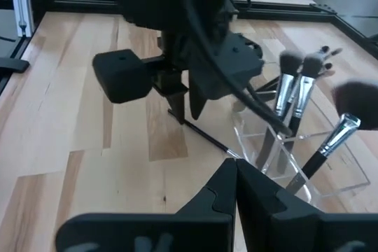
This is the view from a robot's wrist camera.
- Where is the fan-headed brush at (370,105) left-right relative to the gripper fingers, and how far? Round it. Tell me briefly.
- It's 12 cm to the right.
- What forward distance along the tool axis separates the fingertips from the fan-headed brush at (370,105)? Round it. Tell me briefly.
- Still 9 cm.
